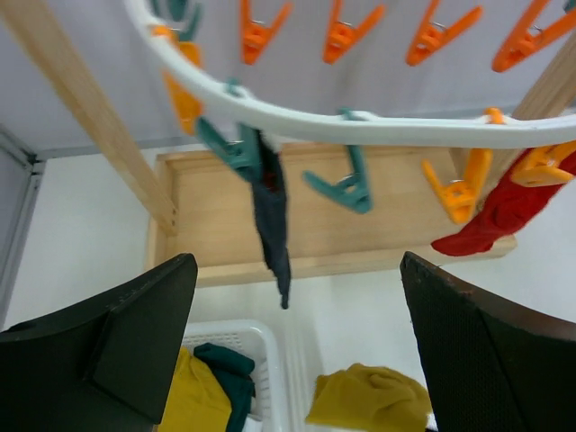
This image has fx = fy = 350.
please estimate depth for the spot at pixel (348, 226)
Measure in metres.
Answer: 0.601 m
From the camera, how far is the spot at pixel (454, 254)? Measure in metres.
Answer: 0.399 m
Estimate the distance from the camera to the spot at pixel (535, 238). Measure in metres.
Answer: 0.586 m
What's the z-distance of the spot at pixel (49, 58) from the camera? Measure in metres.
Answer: 0.287 m
